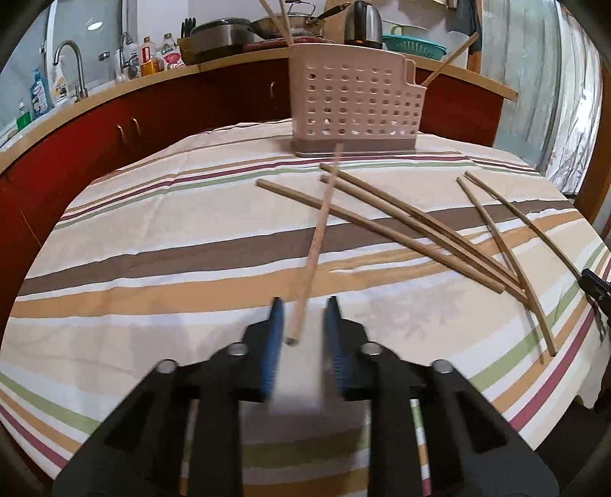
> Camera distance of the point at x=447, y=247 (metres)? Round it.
0.17 metres.
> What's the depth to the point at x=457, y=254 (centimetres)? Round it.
16 centimetres.
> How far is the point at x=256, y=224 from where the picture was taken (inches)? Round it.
7 inches.
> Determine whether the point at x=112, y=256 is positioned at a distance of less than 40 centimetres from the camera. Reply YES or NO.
YES.
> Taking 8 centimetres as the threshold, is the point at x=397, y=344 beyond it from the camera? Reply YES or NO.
YES.
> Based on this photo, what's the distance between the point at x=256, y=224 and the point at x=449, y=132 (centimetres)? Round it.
73 centimetres.
